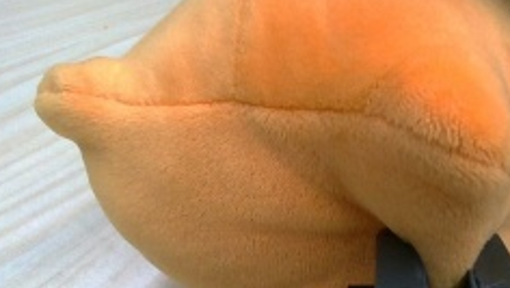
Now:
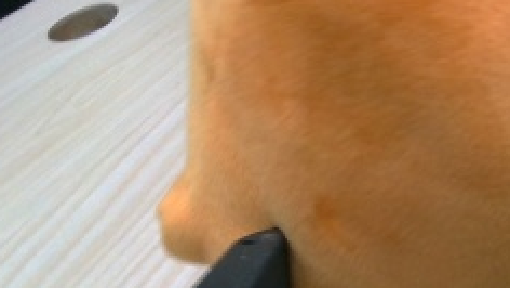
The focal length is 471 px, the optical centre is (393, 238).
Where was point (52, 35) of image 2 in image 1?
out of view
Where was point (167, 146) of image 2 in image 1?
hidden
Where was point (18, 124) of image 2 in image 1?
out of view
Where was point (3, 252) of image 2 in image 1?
out of view
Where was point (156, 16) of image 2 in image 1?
out of view
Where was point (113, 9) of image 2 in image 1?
out of view
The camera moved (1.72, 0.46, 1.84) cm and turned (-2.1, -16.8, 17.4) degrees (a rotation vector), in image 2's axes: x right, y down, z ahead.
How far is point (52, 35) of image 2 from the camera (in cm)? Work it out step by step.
Same point in image 1: out of view, so can't triangulate
Depth by eye ≈ 32.1 cm
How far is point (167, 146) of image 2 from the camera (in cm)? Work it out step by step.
Same point in image 1: hidden, so can't triangulate
Depth by eye ≈ 22.1 cm
